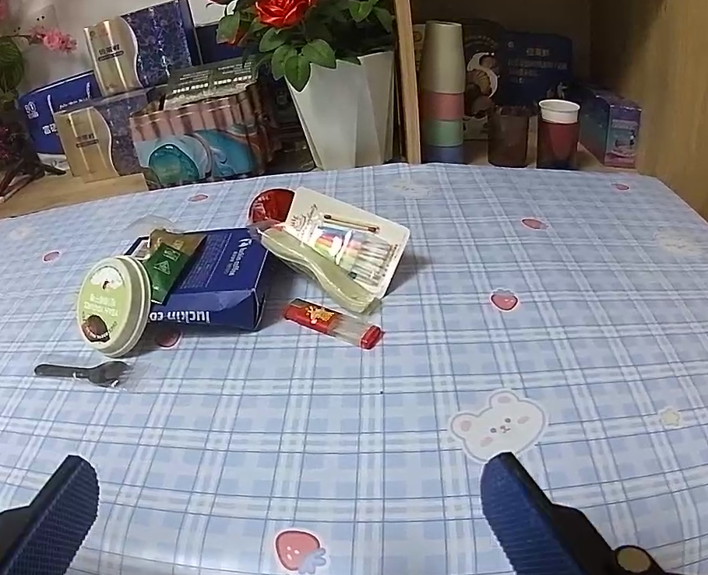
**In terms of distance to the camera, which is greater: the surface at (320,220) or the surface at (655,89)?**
surface at (655,89)

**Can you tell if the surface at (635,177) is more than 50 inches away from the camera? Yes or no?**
No.

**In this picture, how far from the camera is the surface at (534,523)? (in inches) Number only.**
3.3

